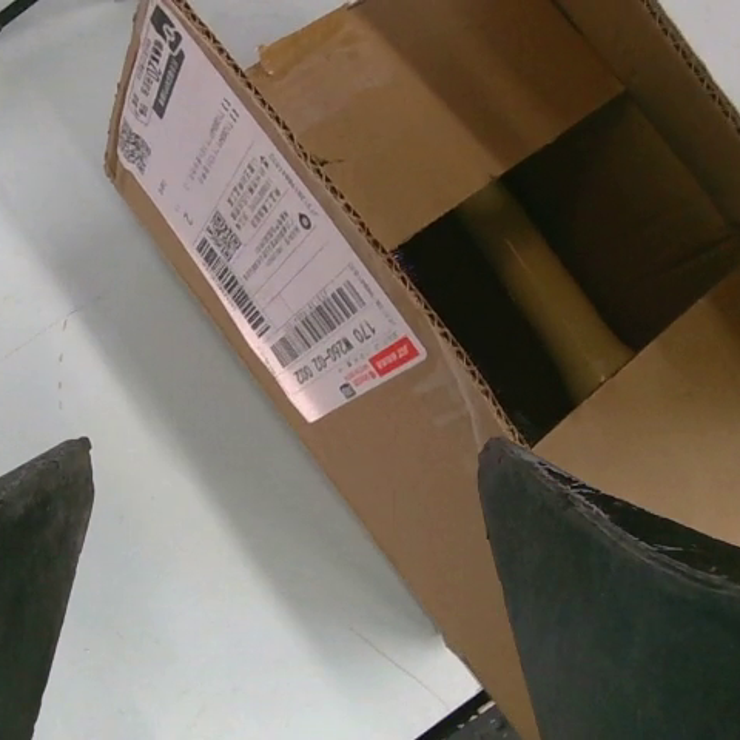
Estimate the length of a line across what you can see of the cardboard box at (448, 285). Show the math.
True size ≈ 17.6 cm
Edge pixels: (283, 413), (711, 82)
Size in pixels = sqrt((711 - 283)^2 + (413 - 82)^2) = 541 px
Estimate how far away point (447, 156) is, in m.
0.260
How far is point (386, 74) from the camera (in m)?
0.273
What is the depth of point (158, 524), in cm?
37.2
